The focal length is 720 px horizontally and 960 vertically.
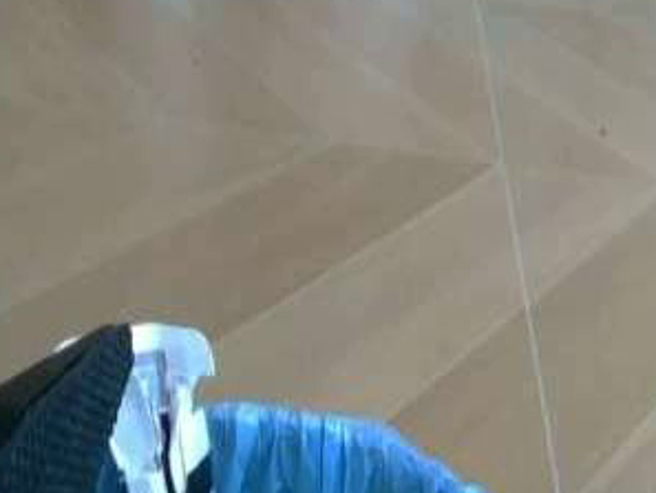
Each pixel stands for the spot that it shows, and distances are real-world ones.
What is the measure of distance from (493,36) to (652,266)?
431mm

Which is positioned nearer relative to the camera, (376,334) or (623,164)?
(376,334)

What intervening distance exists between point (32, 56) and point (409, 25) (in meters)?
0.526

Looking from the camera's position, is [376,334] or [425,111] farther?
[425,111]

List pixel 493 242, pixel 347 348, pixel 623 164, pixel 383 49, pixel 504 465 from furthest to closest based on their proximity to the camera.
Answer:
1. pixel 383 49
2. pixel 623 164
3. pixel 493 242
4. pixel 347 348
5. pixel 504 465

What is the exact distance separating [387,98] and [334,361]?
385mm

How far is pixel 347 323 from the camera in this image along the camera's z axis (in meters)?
0.670

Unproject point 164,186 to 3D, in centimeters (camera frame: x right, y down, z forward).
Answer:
(-17.5, -4.6, 78.9)

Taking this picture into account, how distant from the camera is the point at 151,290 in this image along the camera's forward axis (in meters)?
0.685

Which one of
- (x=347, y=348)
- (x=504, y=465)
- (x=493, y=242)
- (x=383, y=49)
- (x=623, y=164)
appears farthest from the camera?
(x=383, y=49)

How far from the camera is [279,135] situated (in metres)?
0.869

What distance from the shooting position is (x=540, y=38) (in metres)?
1.099

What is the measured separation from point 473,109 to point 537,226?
19.8 cm

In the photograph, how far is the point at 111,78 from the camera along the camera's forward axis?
92.8cm

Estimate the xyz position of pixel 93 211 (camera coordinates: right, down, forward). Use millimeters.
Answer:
(-240, -26, 756)

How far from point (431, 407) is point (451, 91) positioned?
1.478 feet

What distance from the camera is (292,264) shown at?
72.3 cm

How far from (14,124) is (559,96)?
696 millimetres

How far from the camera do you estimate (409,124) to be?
906 mm

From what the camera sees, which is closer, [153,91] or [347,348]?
[347,348]

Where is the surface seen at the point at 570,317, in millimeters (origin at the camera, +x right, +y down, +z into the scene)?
(243, 53, 697)

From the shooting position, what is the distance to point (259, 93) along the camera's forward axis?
93.3 centimetres

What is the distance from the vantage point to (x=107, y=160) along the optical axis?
81.5 centimetres
